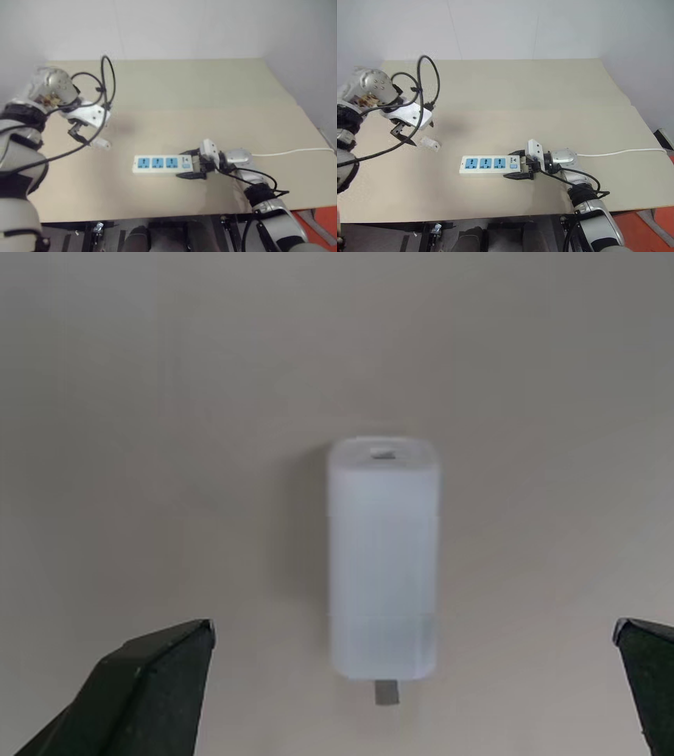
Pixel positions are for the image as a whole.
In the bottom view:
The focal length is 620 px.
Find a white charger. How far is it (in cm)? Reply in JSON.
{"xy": [387, 562], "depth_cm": 12.6}
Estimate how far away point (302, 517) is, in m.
0.156
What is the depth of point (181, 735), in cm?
8.5
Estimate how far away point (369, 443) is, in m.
0.146
